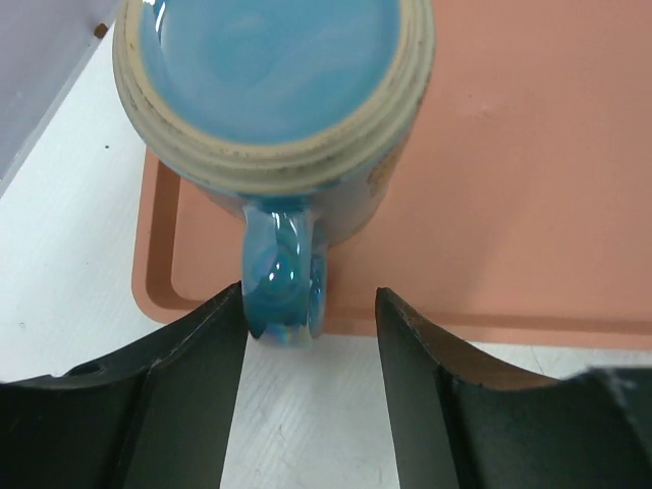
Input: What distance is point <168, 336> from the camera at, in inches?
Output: 3.7 inches
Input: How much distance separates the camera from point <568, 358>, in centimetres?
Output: 20.8 centimetres
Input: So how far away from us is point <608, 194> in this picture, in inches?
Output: 8.0 inches
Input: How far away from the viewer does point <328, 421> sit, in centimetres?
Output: 21.2 centimetres
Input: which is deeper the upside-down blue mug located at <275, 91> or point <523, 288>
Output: point <523, 288>
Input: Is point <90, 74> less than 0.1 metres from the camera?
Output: no
